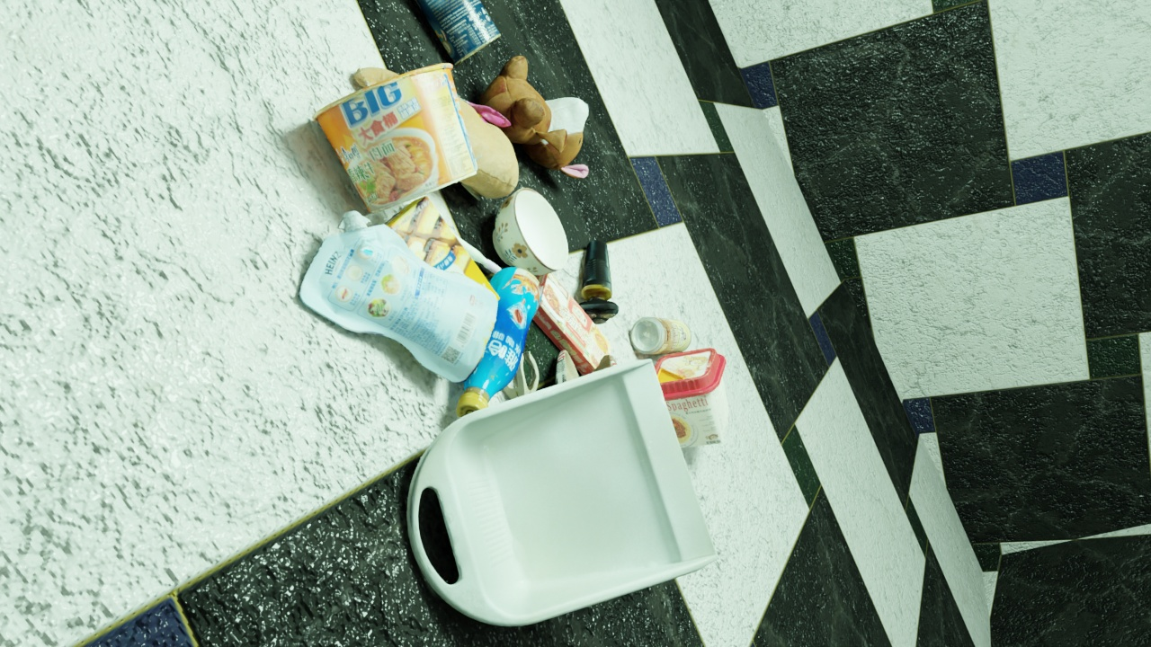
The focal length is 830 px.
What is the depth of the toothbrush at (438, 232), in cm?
97.0
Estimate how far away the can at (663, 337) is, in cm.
131.2
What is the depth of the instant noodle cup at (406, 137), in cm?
84.3
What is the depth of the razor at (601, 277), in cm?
121.0
